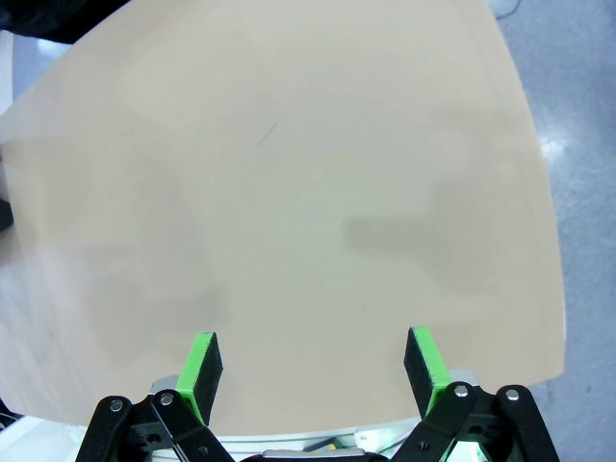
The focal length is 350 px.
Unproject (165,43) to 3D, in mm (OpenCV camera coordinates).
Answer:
(-165, -224, 337)

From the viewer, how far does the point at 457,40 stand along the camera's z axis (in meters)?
0.279

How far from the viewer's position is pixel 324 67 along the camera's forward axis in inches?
12.23

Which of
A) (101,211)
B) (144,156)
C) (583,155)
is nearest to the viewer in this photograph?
(144,156)

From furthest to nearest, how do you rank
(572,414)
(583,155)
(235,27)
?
(572,414) > (583,155) > (235,27)

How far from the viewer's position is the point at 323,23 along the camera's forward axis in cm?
30.2

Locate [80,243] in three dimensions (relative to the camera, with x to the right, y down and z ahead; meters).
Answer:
(-0.314, 0.007, 0.412)

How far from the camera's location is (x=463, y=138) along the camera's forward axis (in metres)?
0.296

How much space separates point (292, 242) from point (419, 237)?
4.90 inches

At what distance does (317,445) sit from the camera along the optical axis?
1.767 feet

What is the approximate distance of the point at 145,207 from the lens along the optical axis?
377 mm

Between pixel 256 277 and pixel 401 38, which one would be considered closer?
pixel 401 38

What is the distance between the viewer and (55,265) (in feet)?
1.419

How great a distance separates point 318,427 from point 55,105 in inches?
22.32

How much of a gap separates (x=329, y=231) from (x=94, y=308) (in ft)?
1.155

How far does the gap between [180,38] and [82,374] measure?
0.527 meters

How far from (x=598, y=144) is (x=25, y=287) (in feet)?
5.668

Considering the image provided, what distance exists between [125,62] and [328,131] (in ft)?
0.891

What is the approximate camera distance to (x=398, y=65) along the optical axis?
11.67 inches

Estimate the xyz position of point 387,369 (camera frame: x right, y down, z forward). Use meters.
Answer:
(0.085, 0.141, 0.352)

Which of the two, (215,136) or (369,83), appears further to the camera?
(215,136)

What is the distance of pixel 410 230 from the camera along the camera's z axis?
1.058ft

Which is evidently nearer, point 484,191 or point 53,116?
point 484,191
